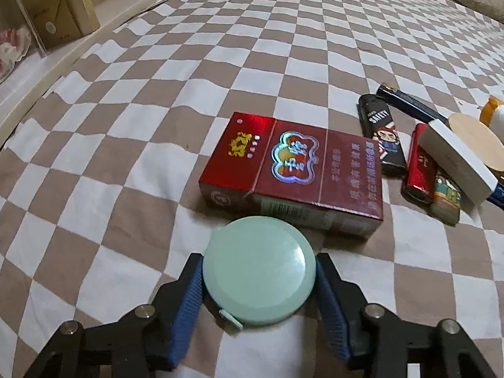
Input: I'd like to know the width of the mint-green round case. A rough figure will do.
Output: 2 inches.
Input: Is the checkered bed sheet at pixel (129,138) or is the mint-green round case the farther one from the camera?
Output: The checkered bed sheet.
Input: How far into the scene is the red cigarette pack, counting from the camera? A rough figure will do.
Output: 5 inches.
